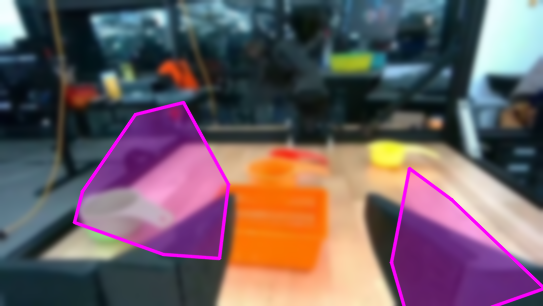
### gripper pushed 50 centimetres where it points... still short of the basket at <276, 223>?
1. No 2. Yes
1. No

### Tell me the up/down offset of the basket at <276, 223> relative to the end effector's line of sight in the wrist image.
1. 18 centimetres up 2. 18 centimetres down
2. 18 centimetres down

